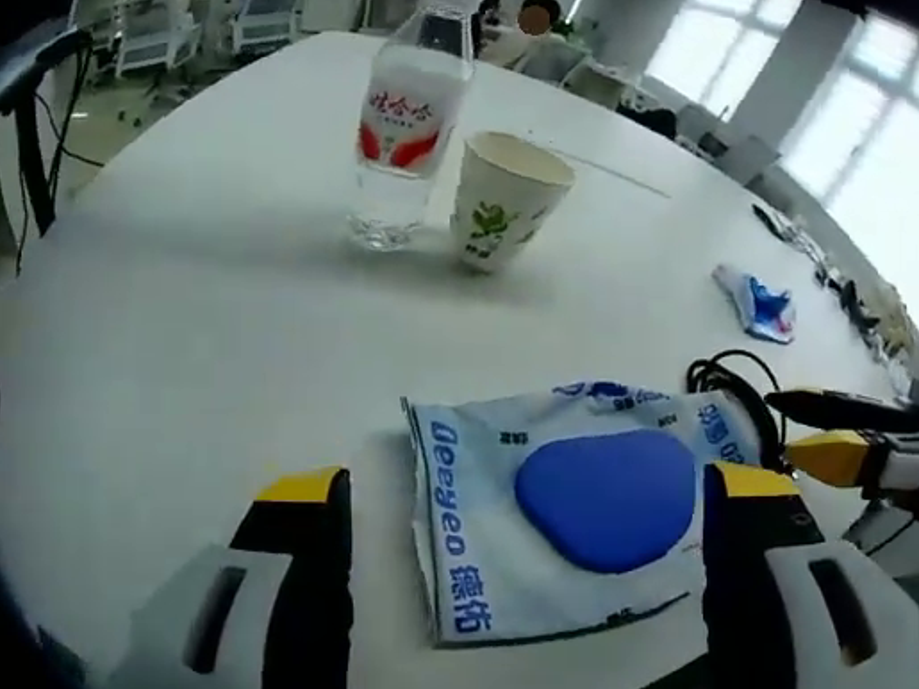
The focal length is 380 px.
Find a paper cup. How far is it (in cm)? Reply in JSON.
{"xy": [511, 184], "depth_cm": 20.7}
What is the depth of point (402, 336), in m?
0.199
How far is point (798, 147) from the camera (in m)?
2.021
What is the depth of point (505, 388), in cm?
20.4
